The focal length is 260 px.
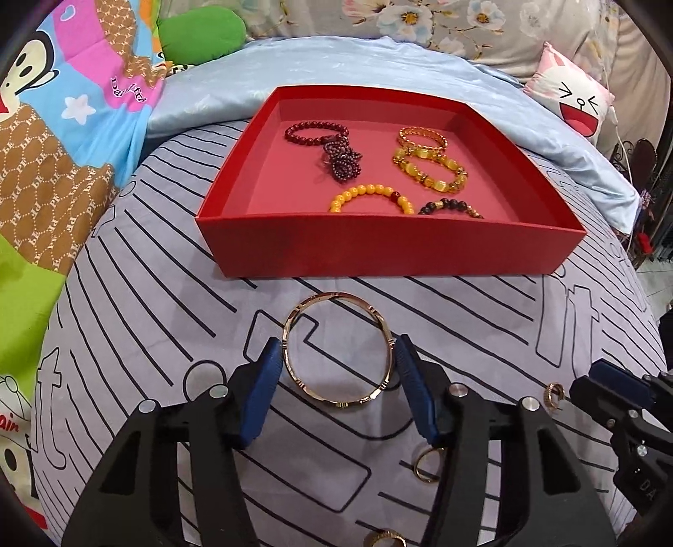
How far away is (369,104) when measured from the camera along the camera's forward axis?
0.262m

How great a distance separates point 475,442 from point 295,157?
24.4cm

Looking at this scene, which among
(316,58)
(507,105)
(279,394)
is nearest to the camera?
(279,394)

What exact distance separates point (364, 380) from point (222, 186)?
0.129m

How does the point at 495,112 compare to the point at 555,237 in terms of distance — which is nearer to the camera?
the point at 555,237

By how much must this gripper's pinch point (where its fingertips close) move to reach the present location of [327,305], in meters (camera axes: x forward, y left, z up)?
(0.009, 0.005, 0.018)

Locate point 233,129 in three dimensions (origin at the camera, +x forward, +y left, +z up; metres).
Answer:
(0.270, 0.129, 0.180)

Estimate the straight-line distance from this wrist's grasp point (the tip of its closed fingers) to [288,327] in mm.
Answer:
26

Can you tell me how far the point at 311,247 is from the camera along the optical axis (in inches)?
4.92

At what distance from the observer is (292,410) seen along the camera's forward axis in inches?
4.22

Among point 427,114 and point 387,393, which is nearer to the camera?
point 387,393

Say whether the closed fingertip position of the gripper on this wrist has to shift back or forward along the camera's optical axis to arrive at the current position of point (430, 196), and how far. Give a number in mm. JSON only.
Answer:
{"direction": "forward", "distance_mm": 67}

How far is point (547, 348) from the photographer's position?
12.3cm

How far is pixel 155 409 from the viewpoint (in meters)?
0.061

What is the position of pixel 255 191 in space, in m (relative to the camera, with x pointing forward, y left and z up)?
(0.193, 0.065, 0.066)

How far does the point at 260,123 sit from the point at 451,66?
80.9cm

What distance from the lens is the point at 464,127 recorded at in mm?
263

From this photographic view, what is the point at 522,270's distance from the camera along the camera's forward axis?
148 millimetres

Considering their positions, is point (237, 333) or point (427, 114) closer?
point (237, 333)

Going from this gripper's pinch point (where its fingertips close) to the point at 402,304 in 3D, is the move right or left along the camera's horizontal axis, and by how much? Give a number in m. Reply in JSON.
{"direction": "right", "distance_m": 0.037}

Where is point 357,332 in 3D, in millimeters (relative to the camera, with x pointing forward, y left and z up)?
(131, -11, -30)

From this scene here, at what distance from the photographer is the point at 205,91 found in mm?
270

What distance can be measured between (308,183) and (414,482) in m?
0.212

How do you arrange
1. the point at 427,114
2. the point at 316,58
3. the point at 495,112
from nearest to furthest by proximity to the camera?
the point at 427,114 < the point at 495,112 < the point at 316,58

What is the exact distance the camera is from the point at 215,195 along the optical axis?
0.124 m

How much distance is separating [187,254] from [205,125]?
0.246 metres

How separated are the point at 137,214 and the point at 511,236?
0.933 ft
